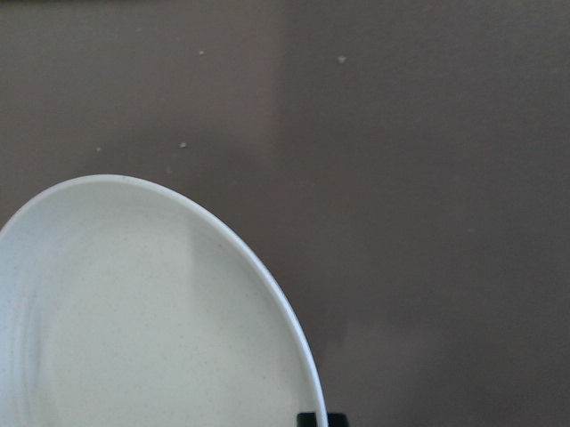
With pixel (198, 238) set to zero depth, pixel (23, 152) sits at 0.086 m.
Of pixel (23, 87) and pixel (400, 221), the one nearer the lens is pixel (400, 221).
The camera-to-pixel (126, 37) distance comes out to 0.243 m.
